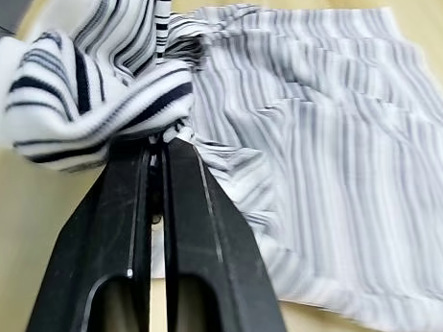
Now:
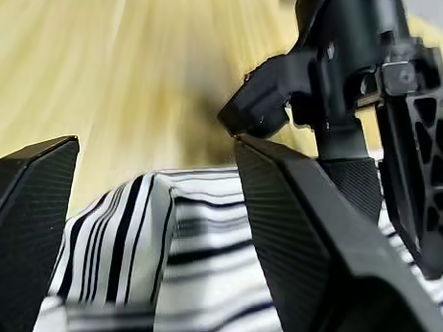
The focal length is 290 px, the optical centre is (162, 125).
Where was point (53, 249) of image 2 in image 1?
on the gripper
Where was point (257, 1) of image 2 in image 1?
out of view
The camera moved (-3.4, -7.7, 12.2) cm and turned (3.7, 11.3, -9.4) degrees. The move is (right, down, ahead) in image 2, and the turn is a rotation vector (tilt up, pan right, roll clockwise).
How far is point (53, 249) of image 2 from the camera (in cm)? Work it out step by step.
Same point in image 1: it moves with the camera, so can't triangulate
Depth by eye ≈ 8.2 cm
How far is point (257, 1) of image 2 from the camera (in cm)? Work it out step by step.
Same point in image 1: out of view, so can't triangulate
Depth by eye ≈ 35.9 cm
